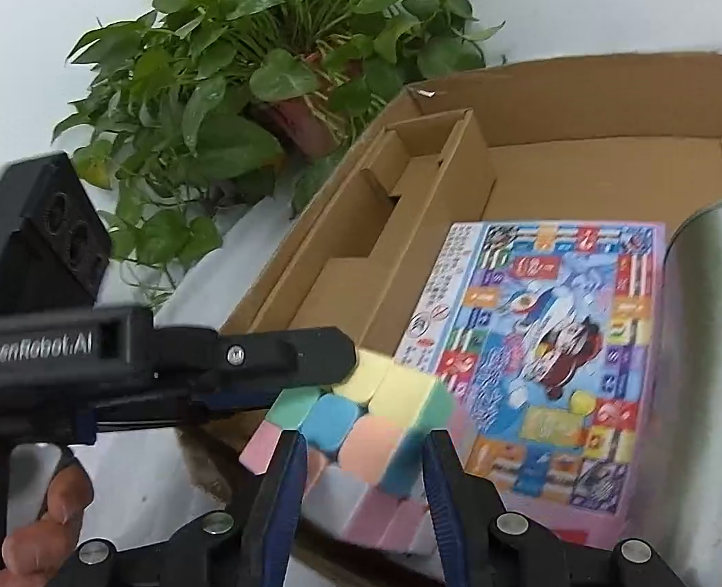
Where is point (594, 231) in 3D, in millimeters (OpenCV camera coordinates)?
(118, -33, 189)

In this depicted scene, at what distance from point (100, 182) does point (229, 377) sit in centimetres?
54.6

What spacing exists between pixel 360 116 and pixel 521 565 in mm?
370

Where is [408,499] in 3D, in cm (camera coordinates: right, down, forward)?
(1.4, 6.2, 11.7)

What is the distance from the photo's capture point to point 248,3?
0.289 m

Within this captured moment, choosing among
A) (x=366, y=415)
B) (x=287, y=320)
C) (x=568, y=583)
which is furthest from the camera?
(x=287, y=320)

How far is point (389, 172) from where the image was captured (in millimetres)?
289

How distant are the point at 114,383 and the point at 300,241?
0.173 m

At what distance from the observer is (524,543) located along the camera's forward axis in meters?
0.063

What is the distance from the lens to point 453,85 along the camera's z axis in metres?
0.297

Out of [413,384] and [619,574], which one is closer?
[619,574]

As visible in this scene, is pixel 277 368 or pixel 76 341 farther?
pixel 277 368

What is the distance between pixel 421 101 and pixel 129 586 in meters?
0.352

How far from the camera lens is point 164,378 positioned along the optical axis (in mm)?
111

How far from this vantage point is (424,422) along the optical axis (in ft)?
0.388

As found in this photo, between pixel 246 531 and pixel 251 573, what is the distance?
1.0cm

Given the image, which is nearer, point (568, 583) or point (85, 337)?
point (568, 583)

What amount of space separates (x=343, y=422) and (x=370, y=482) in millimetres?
21

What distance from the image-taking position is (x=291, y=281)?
237 mm

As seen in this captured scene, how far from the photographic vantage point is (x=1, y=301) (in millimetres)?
88

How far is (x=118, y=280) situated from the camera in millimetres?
558

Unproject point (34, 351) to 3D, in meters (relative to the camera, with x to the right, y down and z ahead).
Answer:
(-0.076, 0.012, 0.076)

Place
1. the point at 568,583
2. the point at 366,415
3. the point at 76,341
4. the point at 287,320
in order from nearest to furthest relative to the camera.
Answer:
the point at 568,583 < the point at 76,341 < the point at 366,415 < the point at 287,320
